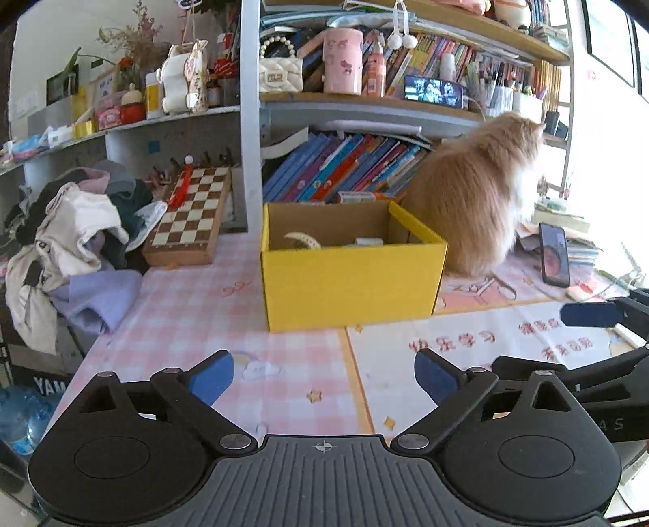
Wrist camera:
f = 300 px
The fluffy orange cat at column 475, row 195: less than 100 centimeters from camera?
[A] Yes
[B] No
A
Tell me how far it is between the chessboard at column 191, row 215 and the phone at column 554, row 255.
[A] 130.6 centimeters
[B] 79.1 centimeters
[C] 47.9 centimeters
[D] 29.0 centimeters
B
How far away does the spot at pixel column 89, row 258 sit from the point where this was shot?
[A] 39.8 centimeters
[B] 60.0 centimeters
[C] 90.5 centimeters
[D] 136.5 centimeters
A
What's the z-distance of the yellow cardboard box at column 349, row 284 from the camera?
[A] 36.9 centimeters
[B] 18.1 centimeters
A
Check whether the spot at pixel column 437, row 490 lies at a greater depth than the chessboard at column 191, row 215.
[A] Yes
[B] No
B
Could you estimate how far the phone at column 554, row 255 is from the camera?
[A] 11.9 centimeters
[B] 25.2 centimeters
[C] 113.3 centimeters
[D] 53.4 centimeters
D
